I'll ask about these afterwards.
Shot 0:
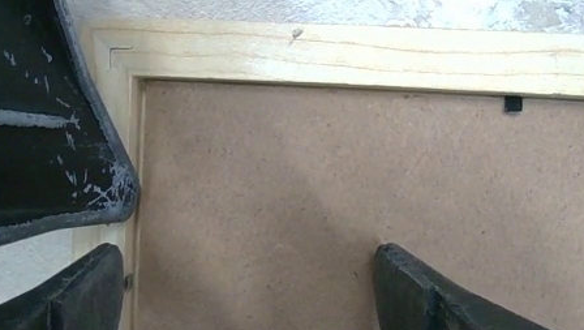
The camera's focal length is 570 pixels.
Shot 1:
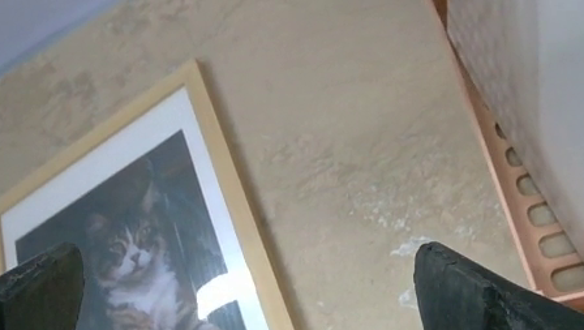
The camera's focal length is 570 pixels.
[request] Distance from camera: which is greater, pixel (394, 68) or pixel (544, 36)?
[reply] pixel (394, 68)
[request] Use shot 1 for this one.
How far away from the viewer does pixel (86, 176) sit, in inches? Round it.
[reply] 25 in
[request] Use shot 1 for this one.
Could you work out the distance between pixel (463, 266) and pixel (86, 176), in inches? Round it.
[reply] 23 in
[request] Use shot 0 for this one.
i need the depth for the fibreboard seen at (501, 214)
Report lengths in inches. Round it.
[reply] 6 in
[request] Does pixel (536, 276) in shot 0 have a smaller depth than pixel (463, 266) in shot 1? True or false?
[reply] false
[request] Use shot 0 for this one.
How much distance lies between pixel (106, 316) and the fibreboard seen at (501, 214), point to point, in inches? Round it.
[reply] 4 in
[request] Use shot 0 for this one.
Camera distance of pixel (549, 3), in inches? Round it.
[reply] 6 in
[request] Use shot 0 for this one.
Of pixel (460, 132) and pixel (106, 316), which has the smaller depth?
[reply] pixel (106, 316)
